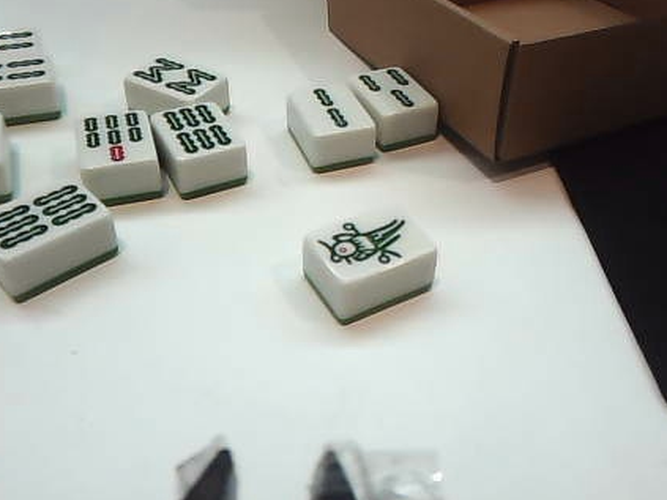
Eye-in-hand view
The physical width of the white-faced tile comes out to fifty millimetres.
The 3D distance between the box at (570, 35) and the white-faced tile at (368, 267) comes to one hundred thirty-seven millimetres.
